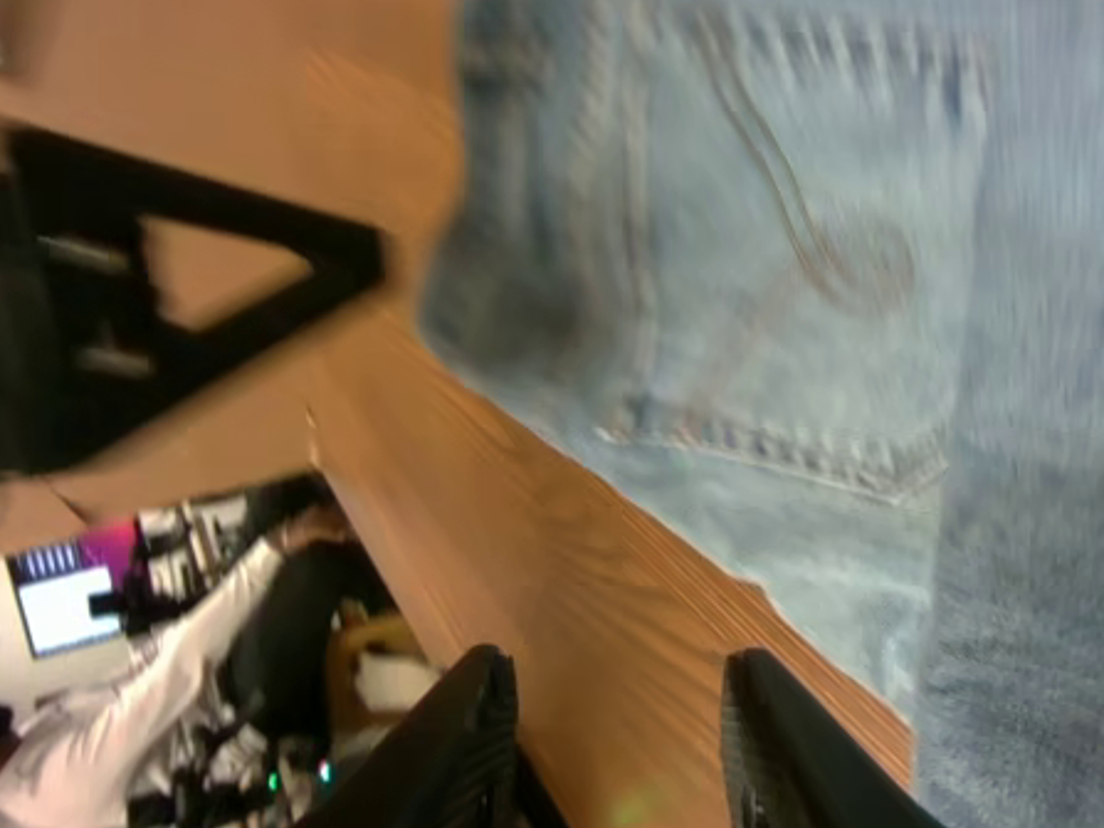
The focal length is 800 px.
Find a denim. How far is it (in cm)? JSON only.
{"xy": [922, 270], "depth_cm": 20.5}
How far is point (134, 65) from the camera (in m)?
0.664
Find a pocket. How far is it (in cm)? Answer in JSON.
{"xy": [801, 114], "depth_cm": 21.3}
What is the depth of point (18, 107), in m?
0.632
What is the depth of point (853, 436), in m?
0.227
